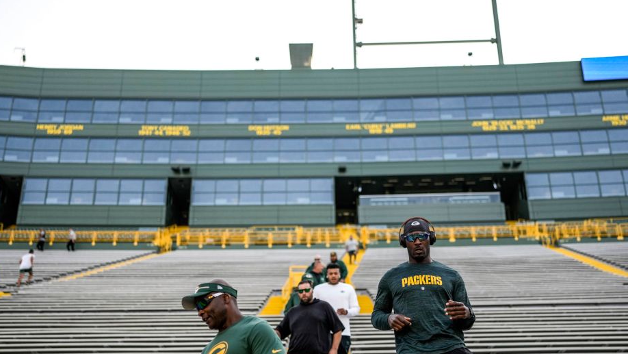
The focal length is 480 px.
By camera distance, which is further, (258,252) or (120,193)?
(120,193)

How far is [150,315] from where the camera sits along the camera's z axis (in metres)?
11.1

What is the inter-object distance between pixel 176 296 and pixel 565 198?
2971 centimetres

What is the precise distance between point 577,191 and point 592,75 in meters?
9.45

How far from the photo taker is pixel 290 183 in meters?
35.4

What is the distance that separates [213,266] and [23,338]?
1077cm

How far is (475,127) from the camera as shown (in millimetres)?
35916

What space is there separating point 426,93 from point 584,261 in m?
20.5

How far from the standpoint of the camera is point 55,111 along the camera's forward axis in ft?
121

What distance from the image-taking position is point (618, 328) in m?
8.81

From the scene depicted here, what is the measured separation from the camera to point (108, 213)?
34322 millimetres

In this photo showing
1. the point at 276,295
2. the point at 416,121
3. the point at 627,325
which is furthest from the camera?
the point at 416,121

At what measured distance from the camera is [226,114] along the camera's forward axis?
36964mm

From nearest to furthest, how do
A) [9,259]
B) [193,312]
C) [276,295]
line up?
[193,312]
[276,295]
[9,259]

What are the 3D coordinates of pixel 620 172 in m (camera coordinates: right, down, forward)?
(21.87, -0.29, 34.07)

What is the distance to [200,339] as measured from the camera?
8.72 metres

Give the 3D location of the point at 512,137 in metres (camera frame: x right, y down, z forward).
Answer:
(14.69, -2.94, 35.50)

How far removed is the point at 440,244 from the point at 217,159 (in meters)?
17.1

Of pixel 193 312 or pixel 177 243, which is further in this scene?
pixel 177 243

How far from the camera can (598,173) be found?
112 feet

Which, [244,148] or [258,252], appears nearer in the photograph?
[258,252]

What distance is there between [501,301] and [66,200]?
1254 inches

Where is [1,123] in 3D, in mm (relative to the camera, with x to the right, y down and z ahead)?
(-23109, -3951, 36033)
